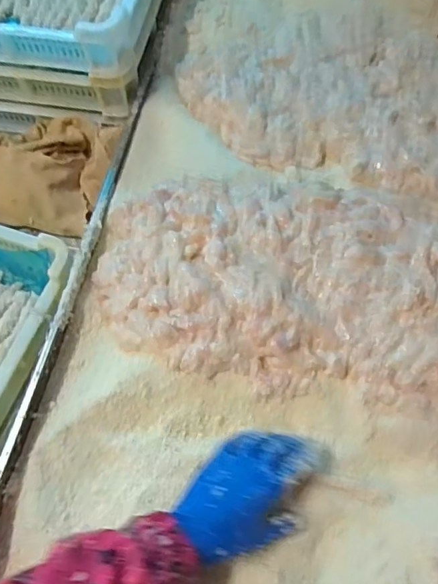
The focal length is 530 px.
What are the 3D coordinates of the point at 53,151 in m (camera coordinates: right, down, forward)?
(-0.207, -0.170, 0.700)

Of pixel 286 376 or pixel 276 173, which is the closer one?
pixel 286 376

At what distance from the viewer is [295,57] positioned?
2.455 ft

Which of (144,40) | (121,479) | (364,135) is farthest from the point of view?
(144,40)

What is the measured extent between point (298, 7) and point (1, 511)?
76.2 cm

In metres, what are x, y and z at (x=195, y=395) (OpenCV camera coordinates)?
(-0.024, 0.109, 0.532)

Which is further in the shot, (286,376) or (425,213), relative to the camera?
(425,213)

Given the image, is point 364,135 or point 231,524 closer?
point 231,524

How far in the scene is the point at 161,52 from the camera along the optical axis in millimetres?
789

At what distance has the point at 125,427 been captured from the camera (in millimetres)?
529

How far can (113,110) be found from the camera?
0.742 metres

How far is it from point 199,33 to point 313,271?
1.374ft

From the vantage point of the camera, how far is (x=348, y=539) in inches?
18.43

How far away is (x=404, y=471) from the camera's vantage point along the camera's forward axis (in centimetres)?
49.0

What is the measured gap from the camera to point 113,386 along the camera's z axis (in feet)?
1.768

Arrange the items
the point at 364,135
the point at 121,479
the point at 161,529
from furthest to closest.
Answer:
1. the point at 364,135
2. the point at 121,479
3. the point at 161,529

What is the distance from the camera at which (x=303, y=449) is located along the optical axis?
48.4 centimetres

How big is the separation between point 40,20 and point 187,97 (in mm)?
200

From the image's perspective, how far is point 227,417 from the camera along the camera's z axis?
0.532 meters

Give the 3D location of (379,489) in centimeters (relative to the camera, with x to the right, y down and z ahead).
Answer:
(15.5, 19.3, 48.7)

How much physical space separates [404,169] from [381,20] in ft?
0.887

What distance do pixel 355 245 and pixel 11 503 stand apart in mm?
430

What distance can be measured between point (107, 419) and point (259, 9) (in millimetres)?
631
